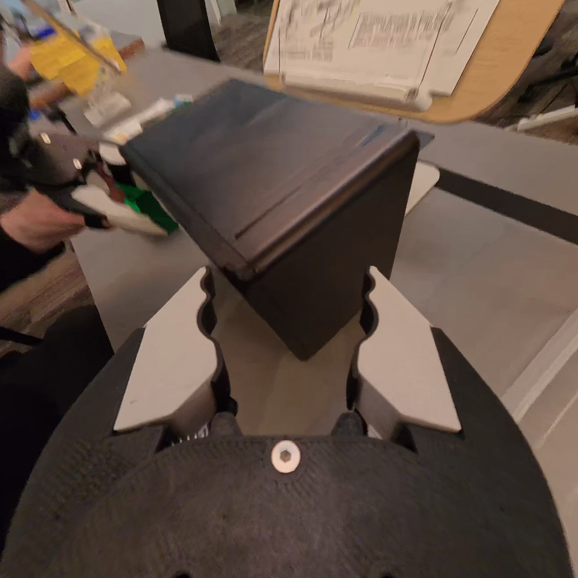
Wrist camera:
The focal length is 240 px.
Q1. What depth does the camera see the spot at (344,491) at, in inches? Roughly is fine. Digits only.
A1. 2

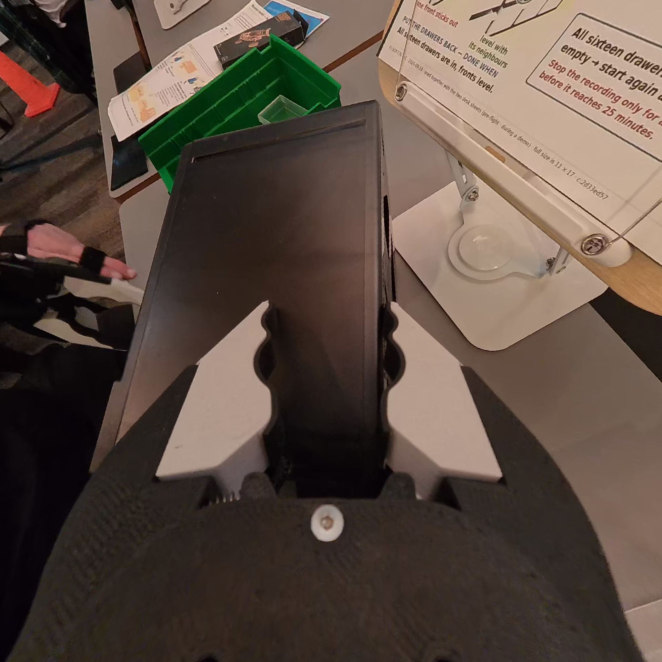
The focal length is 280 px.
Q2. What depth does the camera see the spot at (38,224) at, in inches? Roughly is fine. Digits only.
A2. 13

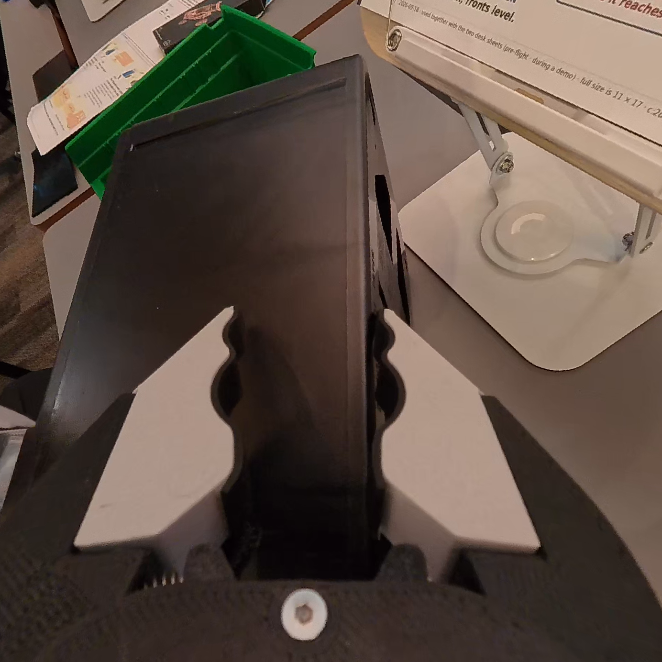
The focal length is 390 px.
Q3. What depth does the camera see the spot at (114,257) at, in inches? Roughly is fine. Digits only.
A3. 8

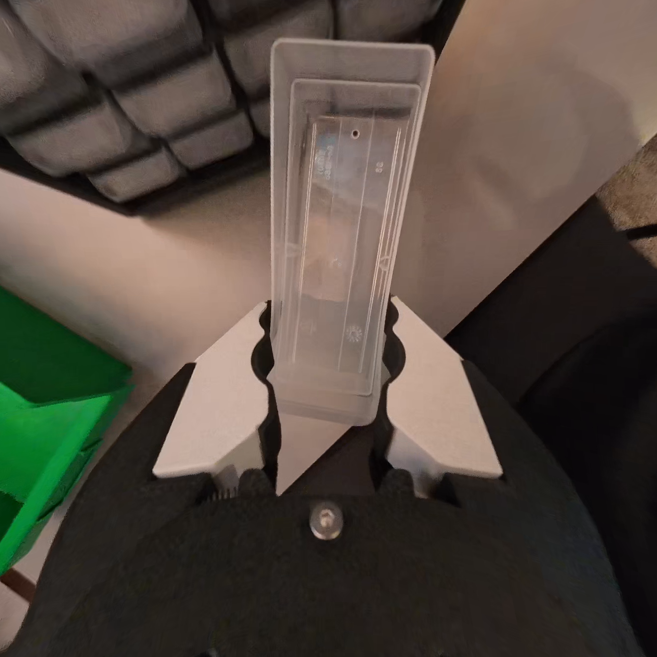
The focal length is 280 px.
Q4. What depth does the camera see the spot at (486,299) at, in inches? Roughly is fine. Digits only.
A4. 10

